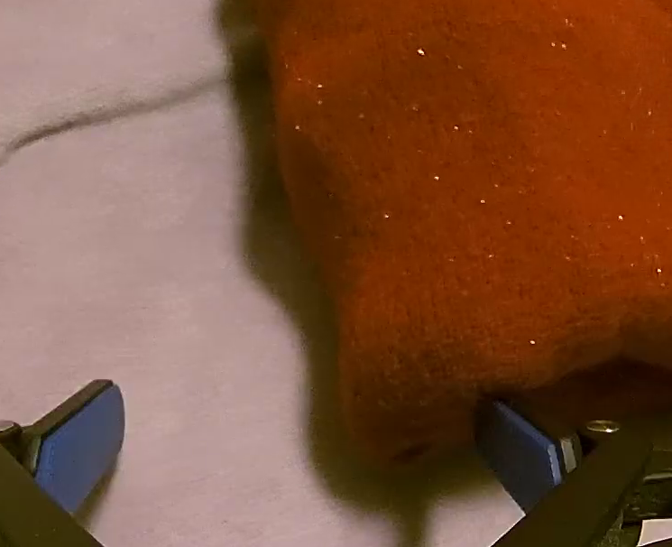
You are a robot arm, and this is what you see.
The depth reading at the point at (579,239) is 15 centimetres.
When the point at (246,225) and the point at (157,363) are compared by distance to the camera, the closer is the point at (157,363).
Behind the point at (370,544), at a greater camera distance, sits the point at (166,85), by 7 centimetres.
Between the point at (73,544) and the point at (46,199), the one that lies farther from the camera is the point at (46,199).
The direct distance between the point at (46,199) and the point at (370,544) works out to 14 centimetres.
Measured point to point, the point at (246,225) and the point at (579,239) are 11 centimetres apart.
